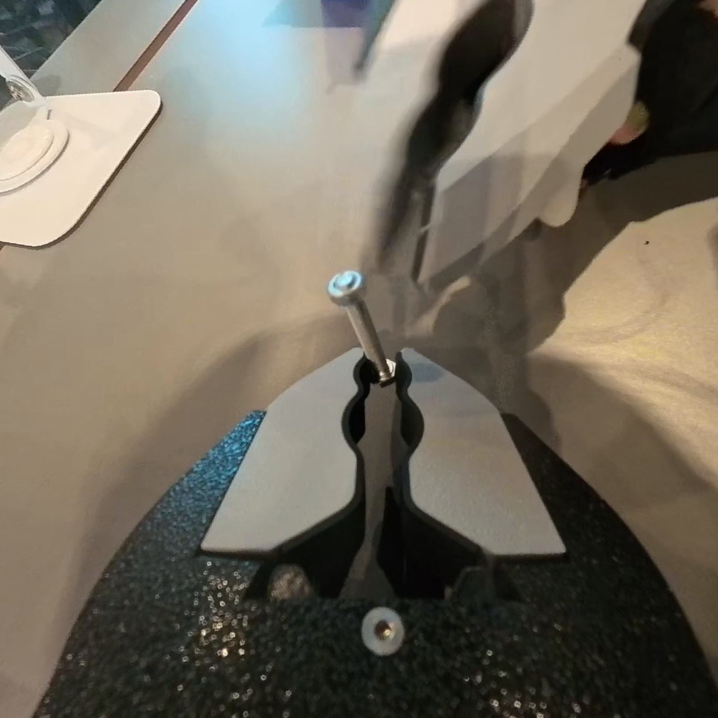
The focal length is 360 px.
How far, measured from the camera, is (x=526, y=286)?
0.162m

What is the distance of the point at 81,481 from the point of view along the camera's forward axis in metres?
0.185

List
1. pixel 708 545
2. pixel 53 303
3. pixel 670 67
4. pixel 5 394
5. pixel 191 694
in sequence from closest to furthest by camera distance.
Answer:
1. pixel 191 694
2. pixel 670 67
3. pixel 708 545
4. pixel 5 394
5. pixel 53 303

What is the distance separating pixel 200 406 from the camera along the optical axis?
0.185m

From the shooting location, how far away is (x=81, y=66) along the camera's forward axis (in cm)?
41.4

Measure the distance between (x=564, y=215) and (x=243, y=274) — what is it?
0.551ft

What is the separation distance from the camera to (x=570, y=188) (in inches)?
3.96

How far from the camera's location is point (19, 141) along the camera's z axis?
34.6 cm

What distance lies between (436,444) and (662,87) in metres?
0.098

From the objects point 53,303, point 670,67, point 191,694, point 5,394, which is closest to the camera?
point 191,694

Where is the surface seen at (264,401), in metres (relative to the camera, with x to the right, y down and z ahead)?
(-0.044, 0.021, 0.176)

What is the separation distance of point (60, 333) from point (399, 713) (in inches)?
11.07

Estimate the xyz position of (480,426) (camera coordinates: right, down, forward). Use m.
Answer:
(0.031, 0.017, 0.089)

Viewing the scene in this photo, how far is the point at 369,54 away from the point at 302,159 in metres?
0.155

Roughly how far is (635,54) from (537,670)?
10.4 centimetres

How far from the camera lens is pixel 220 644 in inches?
1.86

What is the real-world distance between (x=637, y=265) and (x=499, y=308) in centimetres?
6.0

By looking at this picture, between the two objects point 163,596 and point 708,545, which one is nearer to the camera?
point 163,596

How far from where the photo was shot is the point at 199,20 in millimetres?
383

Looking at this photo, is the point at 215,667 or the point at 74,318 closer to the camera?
the point at 215,667

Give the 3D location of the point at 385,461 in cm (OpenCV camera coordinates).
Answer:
(1.1, 4.3, 14.7)

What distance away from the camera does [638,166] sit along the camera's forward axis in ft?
0.558
